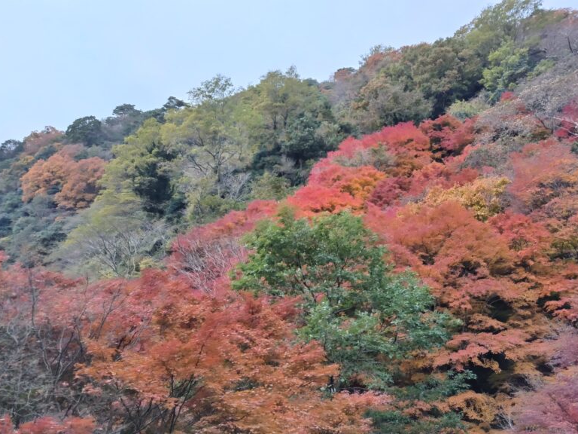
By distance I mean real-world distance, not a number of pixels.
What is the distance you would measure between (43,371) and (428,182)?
1628 cm

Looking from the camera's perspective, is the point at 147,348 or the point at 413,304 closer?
the point at 147,348

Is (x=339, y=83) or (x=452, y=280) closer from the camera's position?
(x=452, y=280)

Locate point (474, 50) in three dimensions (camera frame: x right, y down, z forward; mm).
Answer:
(13735, -12338, 33602)

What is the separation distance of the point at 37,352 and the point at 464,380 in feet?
35.3

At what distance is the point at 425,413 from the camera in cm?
1129

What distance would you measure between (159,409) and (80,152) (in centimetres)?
4562

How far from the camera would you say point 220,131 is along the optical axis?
2827cm

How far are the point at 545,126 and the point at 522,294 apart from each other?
13634 mm

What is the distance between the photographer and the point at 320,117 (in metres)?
30.7

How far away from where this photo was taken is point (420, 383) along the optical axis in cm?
1030

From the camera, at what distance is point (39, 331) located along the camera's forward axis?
755 cm

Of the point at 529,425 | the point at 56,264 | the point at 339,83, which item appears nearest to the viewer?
the point at 529,425

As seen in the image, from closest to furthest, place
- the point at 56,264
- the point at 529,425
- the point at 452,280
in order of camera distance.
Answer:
1. the point at 529,425
2. the point at 452,280
3. the point at 56,264

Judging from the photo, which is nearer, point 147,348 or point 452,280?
point 147,348

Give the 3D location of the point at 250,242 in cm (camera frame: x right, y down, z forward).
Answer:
(-90, 62, 1131)

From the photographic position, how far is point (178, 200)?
97.9 ft

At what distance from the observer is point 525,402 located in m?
9.81

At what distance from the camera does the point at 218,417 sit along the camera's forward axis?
7.27 metres

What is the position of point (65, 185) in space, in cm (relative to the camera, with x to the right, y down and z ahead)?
(-1882, -265, 4086)

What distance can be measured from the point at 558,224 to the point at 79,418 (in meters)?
13.6

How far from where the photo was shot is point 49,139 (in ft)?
182

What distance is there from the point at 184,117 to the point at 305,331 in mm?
24318
